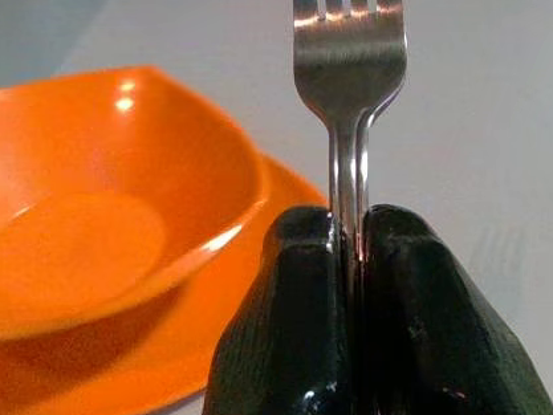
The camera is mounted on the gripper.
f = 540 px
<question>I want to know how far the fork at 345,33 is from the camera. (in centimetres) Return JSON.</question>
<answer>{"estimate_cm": 11.7}</answer>
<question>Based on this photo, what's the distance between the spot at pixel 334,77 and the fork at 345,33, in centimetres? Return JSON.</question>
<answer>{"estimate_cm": 1.1}</answer>
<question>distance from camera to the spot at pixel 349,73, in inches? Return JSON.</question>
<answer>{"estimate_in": 4.5}</answer>
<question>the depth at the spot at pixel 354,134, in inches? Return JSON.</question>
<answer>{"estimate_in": 4.4}</answer>
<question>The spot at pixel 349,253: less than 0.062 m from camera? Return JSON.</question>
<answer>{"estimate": false}</answer>
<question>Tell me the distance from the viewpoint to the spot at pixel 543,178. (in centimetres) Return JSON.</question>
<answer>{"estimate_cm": 32.7}</answer>
